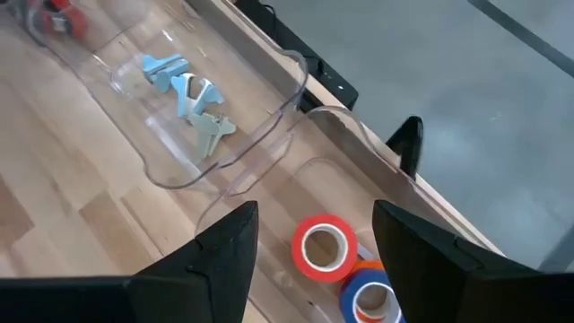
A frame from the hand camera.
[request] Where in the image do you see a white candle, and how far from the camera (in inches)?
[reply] not found
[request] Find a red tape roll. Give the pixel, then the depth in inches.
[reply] (x=324, y=244), 12in
